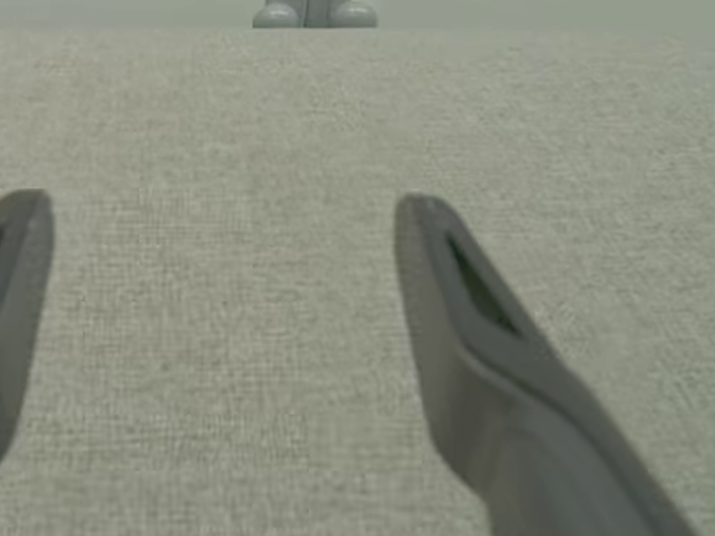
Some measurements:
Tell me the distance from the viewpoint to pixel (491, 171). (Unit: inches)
Its depth is about 11.7 inches.
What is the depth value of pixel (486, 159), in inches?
It's 11.9 inches away.
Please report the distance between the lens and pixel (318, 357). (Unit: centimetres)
22.3 centimetres, roughly.
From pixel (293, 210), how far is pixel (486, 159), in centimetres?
Roughly 7.5 centimetres.
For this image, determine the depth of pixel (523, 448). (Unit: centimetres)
Estimated at 8.0 centimetres.
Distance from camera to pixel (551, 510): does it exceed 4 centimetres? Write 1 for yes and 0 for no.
1
